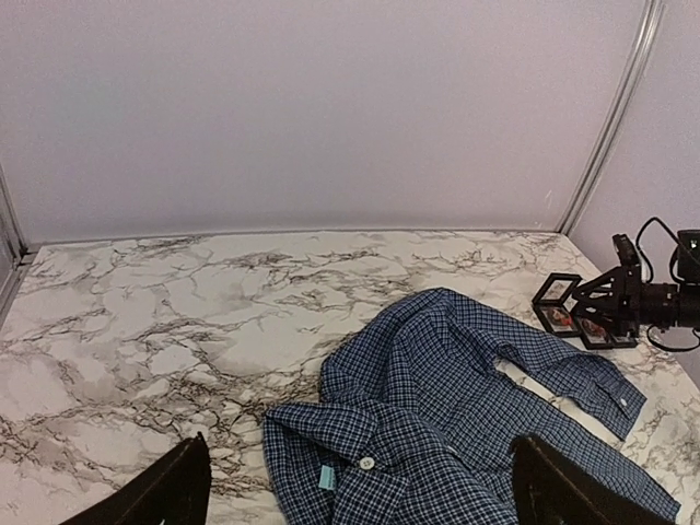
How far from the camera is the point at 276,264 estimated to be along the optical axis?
0.539 meters

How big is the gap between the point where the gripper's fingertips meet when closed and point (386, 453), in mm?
213

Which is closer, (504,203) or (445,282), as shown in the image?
(445,282)

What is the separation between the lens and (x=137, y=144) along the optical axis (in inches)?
18.01

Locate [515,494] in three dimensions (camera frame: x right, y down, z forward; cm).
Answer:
(4.5, 6.4, 8.5)

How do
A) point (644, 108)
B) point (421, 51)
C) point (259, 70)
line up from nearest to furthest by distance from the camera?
point (259, 70) < point (421, 51) < point (644, 108)

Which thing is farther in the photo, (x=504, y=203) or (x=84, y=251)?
(x=504, y=203)

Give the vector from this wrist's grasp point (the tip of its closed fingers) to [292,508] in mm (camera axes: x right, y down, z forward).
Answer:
(-55, 147, 170)

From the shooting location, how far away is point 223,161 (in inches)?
20.51

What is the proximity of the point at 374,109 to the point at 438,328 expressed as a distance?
34.2 centimetres

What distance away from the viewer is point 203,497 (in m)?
0.086

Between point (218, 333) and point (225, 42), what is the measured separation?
382 millimetres

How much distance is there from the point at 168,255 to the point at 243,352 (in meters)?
0.218

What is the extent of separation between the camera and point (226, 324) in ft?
1.420

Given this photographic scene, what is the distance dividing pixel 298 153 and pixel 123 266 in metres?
0.319

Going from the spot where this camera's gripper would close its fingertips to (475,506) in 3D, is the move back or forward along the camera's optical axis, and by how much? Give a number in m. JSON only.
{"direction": "forward", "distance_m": 0.118}

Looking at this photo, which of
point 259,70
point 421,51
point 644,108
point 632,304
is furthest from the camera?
point 644,108

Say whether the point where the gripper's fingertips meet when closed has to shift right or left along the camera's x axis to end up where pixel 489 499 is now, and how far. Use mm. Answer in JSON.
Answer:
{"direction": "right", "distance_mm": 93}

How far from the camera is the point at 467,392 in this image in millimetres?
411

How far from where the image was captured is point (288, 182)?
0.577 meters

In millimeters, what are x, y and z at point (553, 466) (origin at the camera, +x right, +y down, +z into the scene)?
(46, 46, 69)

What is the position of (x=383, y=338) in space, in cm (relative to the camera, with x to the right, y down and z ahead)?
(3.3, 8.6, 45.6)

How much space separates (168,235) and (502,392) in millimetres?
542

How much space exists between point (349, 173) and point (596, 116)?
581 mm

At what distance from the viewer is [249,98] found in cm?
47.4

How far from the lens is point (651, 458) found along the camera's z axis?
1.152ft
